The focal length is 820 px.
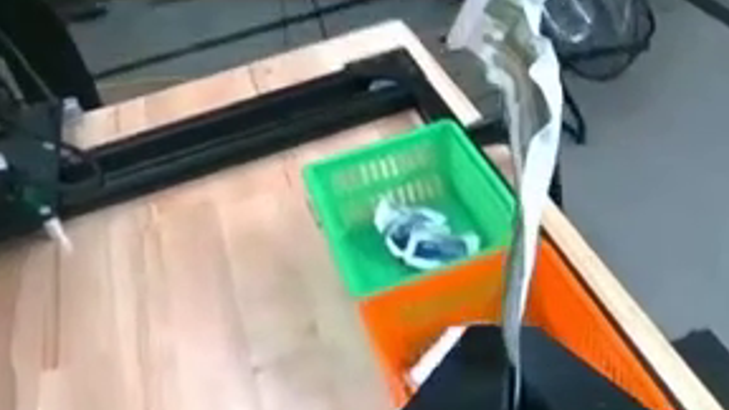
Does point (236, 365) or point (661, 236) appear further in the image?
point (661, 236)

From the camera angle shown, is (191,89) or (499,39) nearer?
(499,39)

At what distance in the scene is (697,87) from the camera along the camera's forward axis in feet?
7.101

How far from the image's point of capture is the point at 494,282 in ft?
1.531

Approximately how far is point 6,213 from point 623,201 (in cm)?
147.4

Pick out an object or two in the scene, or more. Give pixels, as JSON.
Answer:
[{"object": "strip", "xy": [512, 330]}]

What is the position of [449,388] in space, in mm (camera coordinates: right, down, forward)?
(9, 19, 84)

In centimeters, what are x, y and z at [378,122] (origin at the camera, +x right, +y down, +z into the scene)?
(1.4, -7.0, 70.4)

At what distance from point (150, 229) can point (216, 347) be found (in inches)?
6.29

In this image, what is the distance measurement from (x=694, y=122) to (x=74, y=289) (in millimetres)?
1797

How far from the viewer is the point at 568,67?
7.342 feet

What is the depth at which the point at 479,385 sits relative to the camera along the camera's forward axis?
0.275 feet

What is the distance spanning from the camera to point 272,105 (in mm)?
745

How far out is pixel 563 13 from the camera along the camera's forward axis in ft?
6.701

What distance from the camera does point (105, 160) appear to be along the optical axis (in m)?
0.726

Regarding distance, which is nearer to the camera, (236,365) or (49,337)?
(236,365)

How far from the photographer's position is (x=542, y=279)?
1.510 feet

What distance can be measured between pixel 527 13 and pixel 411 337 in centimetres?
37.3
